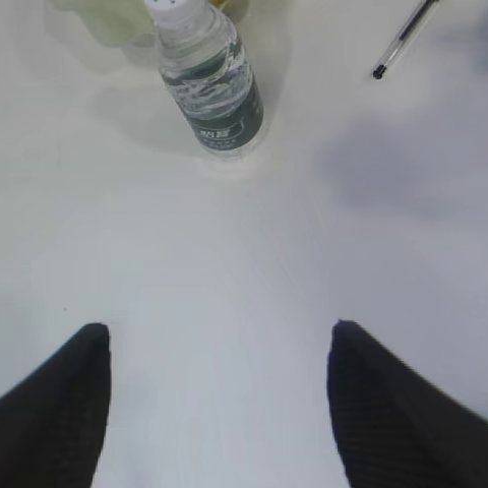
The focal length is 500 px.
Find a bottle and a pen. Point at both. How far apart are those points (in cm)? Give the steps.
Bottle: pixel (204, 68), depth ~ 30.4 cm
Pen: pixel (417, 19), depth ~ 41.9 cm
Gap in the image plane ~ 19.1 cm
Depth gap = 41.9 - 30.4 = 11.5 cm
Total distance = sqrt(gap in the image plane**2 + depth gap**2) = sqrt(19.1**2 + 11.5**2) = 22.3 cm
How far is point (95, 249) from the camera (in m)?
0.435
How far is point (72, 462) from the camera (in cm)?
9.4
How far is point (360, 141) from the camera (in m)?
0.404
